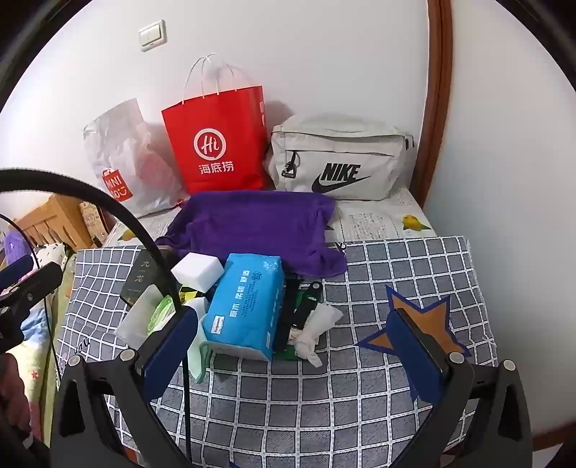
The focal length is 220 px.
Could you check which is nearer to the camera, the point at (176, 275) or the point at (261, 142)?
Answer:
the point at (176, 275)
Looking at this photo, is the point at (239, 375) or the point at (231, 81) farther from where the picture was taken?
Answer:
the point at (231, 81)
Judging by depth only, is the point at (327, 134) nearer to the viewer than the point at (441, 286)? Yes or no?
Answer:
no
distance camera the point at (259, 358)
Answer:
0.28 metres
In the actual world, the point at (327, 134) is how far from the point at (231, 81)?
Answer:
0.31 metres
